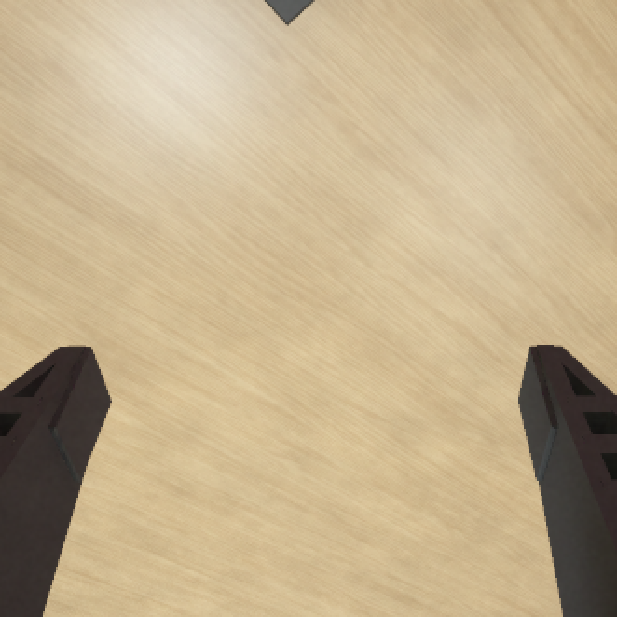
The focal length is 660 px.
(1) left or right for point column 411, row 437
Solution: right
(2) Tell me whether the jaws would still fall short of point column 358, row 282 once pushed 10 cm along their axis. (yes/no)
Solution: yes
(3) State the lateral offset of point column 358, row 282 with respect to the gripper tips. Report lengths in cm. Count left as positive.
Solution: -0.5
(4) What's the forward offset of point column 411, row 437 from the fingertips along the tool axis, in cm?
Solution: 22.8
